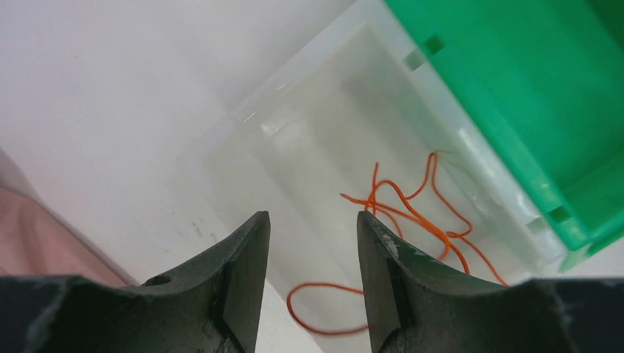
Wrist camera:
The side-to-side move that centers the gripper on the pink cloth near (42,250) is 212 millimetres to the left.
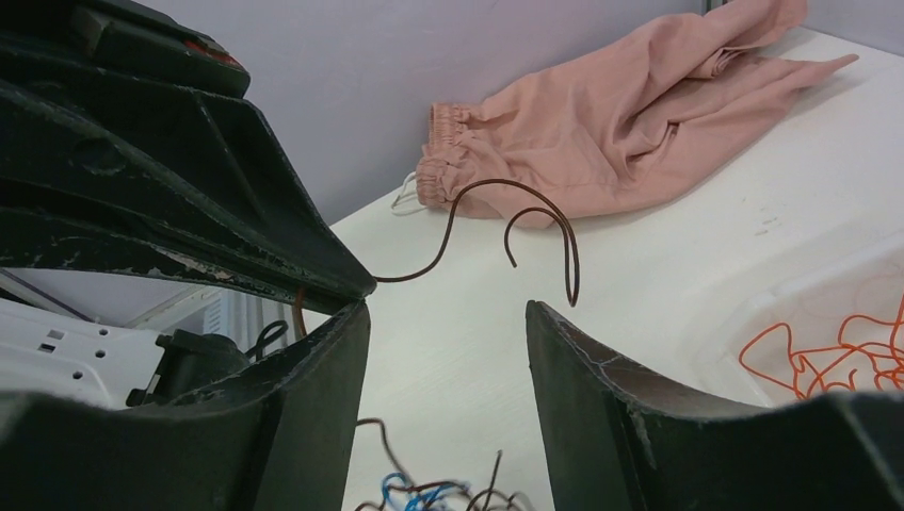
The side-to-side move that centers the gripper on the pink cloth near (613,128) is 176 millimetres to the right.
